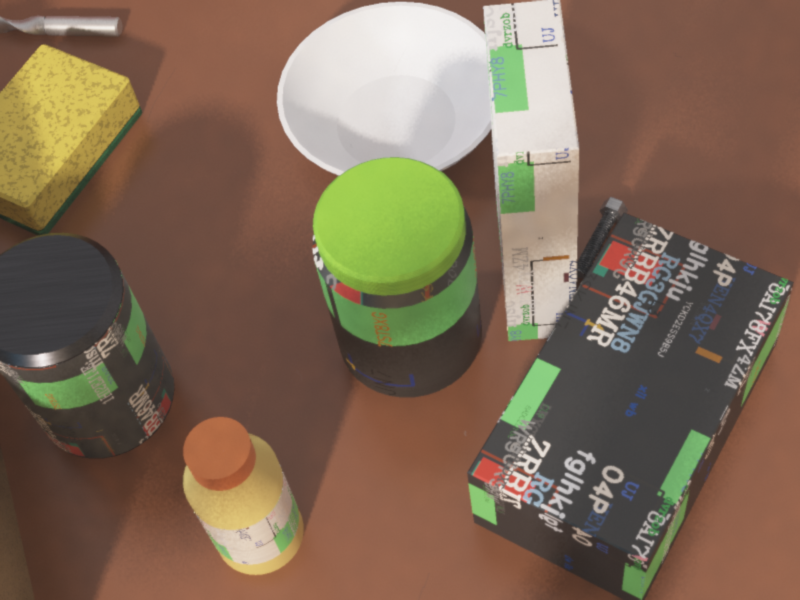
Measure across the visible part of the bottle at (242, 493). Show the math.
Real span: about 4.3 cm
Opposite edges: (197, 516), (283, 473)
Span in pixels = sqrt((283 - 197)^2 + (516 - 473)^2) = 96 px
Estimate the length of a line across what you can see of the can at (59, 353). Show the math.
Real span: about 7.1 cm
Opposite edges: (7, 381), (141, 312)
Span in pixels = sqrt((141 - 7)^2 + (381 - 312)^2) = 151 px
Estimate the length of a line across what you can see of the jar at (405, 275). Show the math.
Real span: about 7.4 cm
Opposite edges: (322, 284), (475, 269)
Span in pixels = sqrt((475 - 322)^2 + (284 - 269)^2) = 154 px
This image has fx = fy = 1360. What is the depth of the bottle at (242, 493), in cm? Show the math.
Distance = focal length * real span / span in pixels = 1360 * 4.3 / 96 = 60.9 cm
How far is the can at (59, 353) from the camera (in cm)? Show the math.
Distance = focal length * real span / span in pixels = 1360 * 7.1 / 151 = 63.9 cm
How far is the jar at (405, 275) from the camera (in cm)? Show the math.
Distance = focal length * real span / span in pixels = 1360 * 7.4 / 154 = 65.4 cm
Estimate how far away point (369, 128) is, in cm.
80.7
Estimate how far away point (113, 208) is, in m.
0.800
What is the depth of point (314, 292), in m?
0.756
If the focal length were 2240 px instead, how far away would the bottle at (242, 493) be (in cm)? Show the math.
Distance = focal length * real span / span in pixels = 2240 * 4.3 / 96 = 100.3 cm
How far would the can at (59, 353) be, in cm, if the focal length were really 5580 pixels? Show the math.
Distance = focal length * real span / span in pixels = 5580 * 7.1 / 151 = 262.4 cm
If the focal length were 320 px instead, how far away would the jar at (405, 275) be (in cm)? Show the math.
Distance = focal length * real span / span in pixels = 320 * 7.4 / 154 = 15.4 cm
